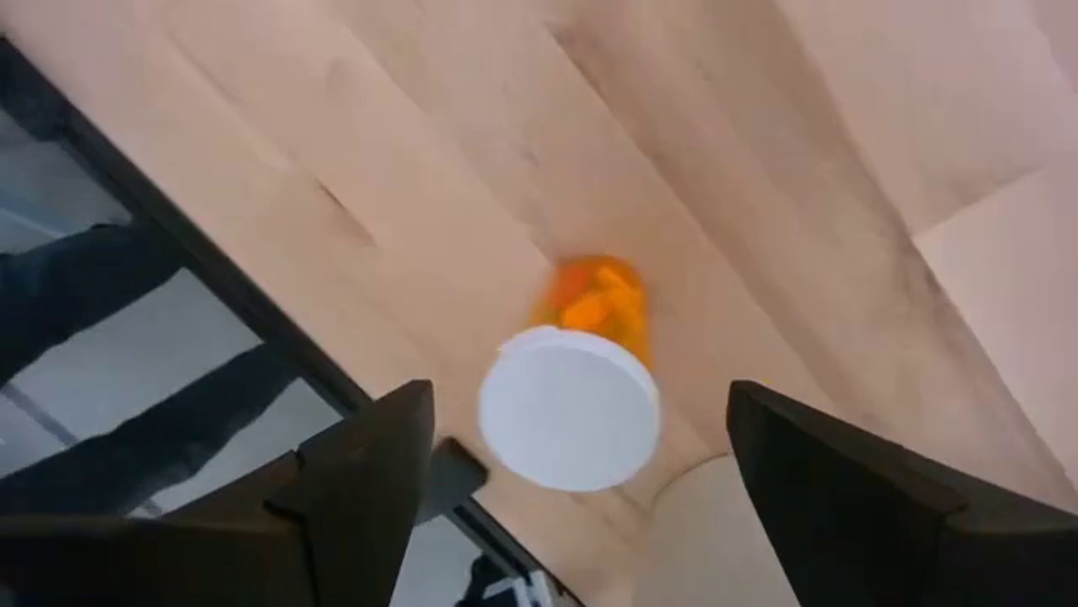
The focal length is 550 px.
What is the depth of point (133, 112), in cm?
19.8
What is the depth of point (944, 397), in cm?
18.2
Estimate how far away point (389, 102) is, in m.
0.176
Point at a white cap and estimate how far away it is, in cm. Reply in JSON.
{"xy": [570, 415], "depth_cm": 13.2}
